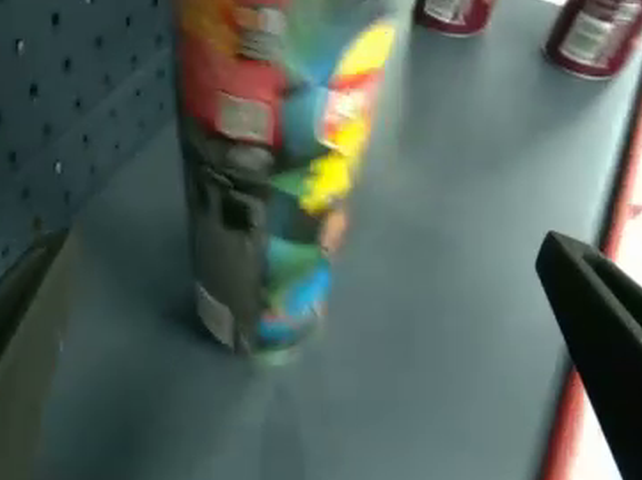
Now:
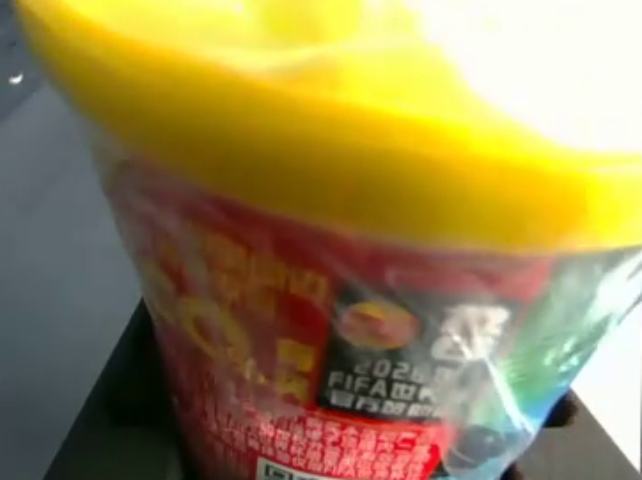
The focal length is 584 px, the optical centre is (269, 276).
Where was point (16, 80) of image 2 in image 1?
hidden
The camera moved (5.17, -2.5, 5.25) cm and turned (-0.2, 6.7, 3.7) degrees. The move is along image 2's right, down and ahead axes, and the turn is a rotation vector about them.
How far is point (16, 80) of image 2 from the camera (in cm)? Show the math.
In image 1: hidden, so can't triangulate
Estimated depth ≈ 36.7 cm
